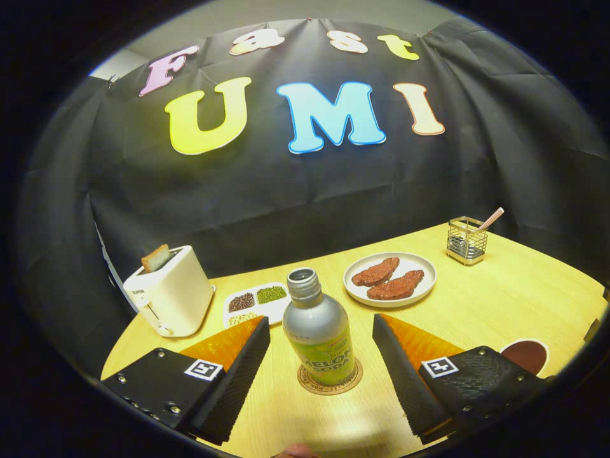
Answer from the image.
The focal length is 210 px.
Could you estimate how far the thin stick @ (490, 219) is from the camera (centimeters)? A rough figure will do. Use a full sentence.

Relative to the camera, the thin stick @ (490, 219) sits at a depth of 34 cm.

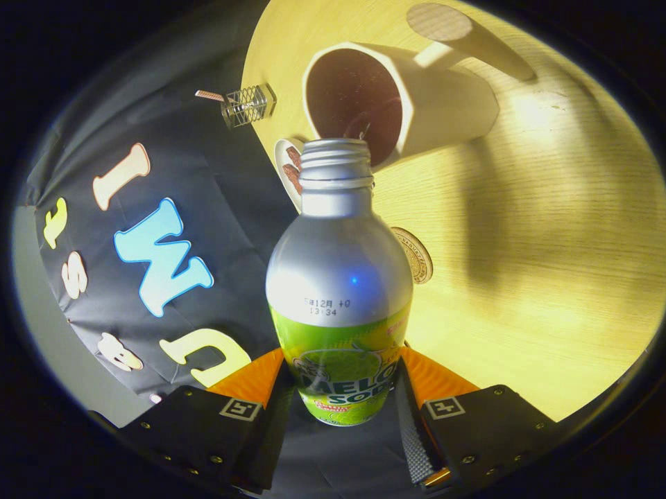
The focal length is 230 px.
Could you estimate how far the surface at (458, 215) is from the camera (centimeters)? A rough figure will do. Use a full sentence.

Relative to the camera, the surface at (458, 215) sits at a depth of 20 cm.

